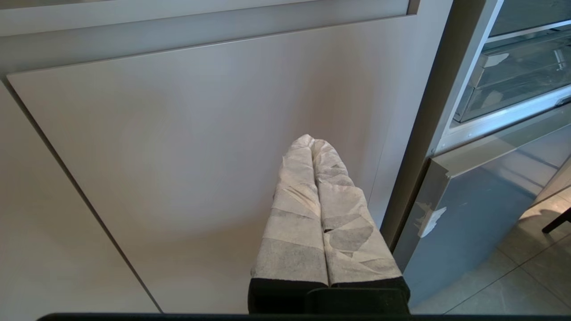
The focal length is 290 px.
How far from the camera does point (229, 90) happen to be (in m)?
0.34

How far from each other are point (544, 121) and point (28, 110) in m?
0.98

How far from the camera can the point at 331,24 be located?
361mm

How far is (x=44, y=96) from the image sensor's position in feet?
0.86

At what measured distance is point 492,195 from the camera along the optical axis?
2.454 ft

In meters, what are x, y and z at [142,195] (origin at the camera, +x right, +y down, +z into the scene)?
(-0.180, 0.043, 0.372)

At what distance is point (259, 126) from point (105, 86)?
0.587ft

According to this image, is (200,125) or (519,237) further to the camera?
(519,237)

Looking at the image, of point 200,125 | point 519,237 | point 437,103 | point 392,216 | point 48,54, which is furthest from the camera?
point 519,237

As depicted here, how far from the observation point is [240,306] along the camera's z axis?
66.9 cm

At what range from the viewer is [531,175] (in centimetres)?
80.6

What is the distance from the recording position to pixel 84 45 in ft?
0.86

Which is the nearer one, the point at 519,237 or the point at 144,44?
the point at 144,44

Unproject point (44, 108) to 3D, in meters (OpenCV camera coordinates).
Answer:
(-0.220, -0.049, 0.268)

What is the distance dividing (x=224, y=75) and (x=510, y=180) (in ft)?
2.55

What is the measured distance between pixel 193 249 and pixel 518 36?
0.69m

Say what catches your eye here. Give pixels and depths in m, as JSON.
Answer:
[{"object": "beige cabinet door", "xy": [178, 155], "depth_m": 0.361}]

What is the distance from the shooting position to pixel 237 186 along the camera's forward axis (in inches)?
17.21
